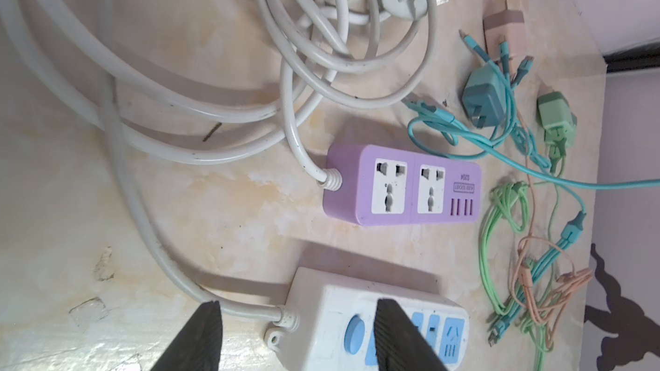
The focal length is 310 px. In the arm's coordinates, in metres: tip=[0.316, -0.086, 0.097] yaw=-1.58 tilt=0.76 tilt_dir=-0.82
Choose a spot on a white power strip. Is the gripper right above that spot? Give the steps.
White power strip: at (322, 312)
Going straight down, the gripper lands at: (198, 248)
Gap right in the image ≈ 0.061 m
Gap up in the image ≈ -0.037 m
Image right, in the arm's axes = (cos(yaw), sin(yaw)) = (cos(-1.58), sin(-1.58)) = (-0.009, -1.000)
Image up, in the arm's axes = (-sin(yaw), cos(yaw)) = (1.000, -0.009)
Move = gap right × image right + gap up × image up = 0.061 × (-0.009, -1.000) + (-0.037) × (1.000, -0.009) = (-0.038, -0.061) m
Goal = tip + move = (0.316, -0.086) + (-0.038, -0.061) = (0.278, -0.147) m
Distance to move = √((-0.038)² + (-0.061)²) = 0.072 m
Lined up (within 0.02 m)? 0.072 ≥ 0.02, so no
